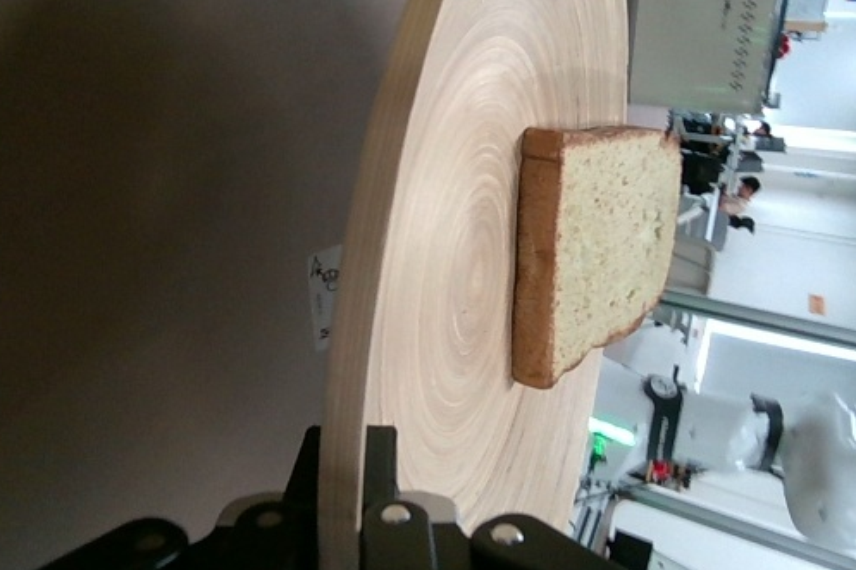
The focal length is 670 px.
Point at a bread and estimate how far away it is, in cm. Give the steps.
Position in the image: (595, 248)
Endpoints: (589, 351), (602, 128)
Span in pixels = √((602 - 589)² + (351 - 128)²) = 223 px
Actual span ≈ 9.2 cm
Distance = focal length · actual span / span in pixels = 670 · 9.2 / 223 = 27.6 cm
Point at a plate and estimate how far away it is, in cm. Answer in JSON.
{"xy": [457, 240], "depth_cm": 21.4}
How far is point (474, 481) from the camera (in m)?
0.243
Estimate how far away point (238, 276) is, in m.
0.266
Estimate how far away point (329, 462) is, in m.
0.116
